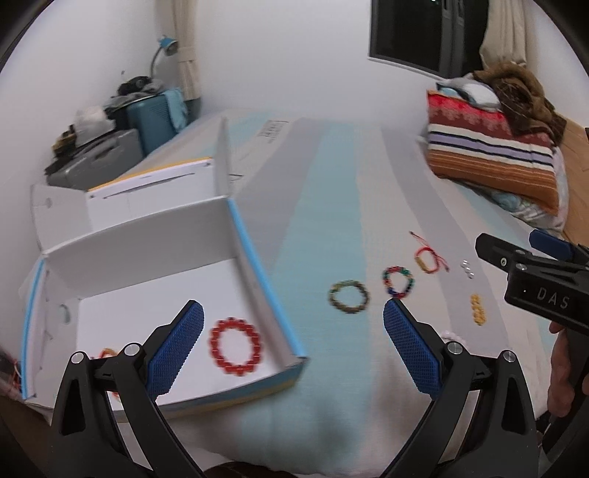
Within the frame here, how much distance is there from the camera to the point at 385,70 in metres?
0.865

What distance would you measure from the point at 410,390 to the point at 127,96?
53.65 inches

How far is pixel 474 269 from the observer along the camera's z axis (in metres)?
0.368

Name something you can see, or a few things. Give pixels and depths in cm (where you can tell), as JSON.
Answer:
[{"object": "white cardboard box", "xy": [254, 257], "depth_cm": 21.9}, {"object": "red bead bracelet", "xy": [235, 346]}]

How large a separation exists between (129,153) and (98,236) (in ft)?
2.546

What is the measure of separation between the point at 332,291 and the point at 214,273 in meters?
0.184

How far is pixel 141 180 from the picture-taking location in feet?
1.372

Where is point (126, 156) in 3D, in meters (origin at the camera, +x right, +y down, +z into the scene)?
(-0.713, -0.365, 0.725)

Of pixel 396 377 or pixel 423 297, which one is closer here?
pixel 396 377

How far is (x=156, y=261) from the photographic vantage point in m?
0.301

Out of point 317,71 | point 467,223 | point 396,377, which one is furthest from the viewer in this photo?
point 317,71

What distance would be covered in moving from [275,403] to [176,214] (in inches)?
10.47

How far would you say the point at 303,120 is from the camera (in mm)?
1039

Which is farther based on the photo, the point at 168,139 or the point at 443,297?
the point at 168,139

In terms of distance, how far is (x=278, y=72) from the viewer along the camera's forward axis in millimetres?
974

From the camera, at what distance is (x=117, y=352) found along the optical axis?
0.220 metres

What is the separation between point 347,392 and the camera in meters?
0.220

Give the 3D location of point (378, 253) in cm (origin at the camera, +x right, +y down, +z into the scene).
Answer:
(15.6, 2.2, 39.3)
